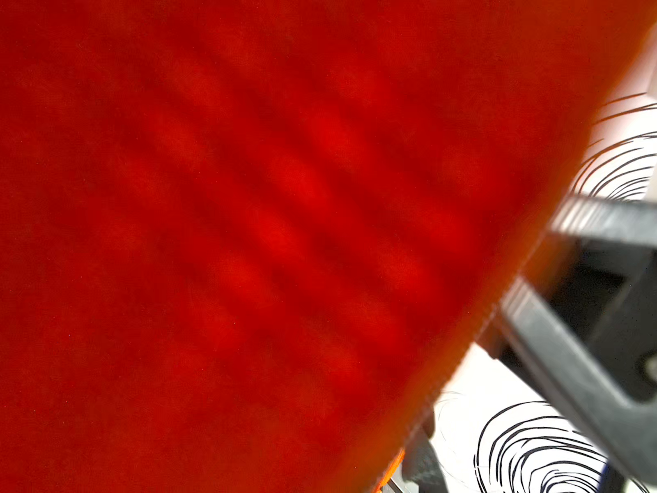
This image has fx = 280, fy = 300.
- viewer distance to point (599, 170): 17.8 inches
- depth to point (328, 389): 2.4 inches
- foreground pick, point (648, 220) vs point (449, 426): point (648, 220)
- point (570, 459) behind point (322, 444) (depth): 16.8 inches
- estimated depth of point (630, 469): 2.5 inches
